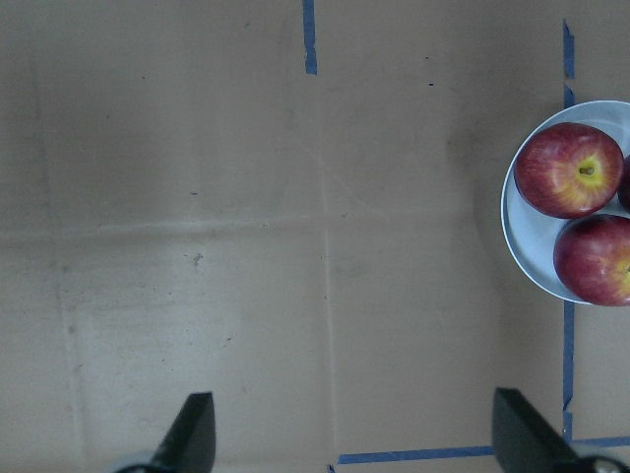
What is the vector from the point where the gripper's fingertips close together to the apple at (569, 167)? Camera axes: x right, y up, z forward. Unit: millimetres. (185, 113, 195)
